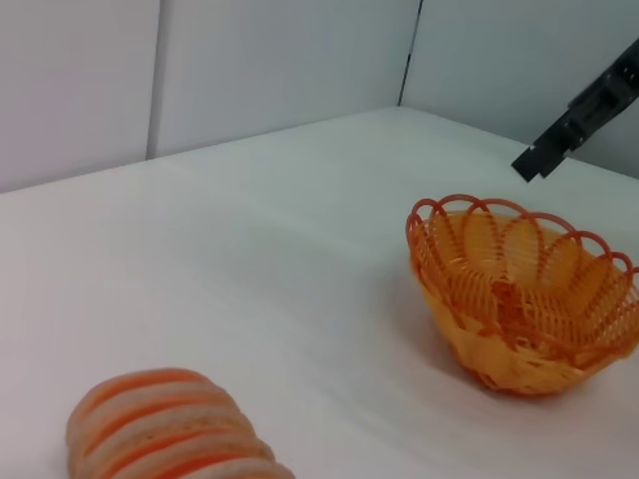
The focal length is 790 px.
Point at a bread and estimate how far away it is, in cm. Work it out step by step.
Location: (170, 436)
Opposite edges: (66, 428), (253, 428)
Apparent span = 253 − 66 = 187 px
Real span ≈ 6.3 cm
Depth = focal length × real span / apparent span = 790 × 6.3 / 187 = 26.6 cm
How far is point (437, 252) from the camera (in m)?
0.442
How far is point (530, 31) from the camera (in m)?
0.861
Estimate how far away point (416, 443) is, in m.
0.337
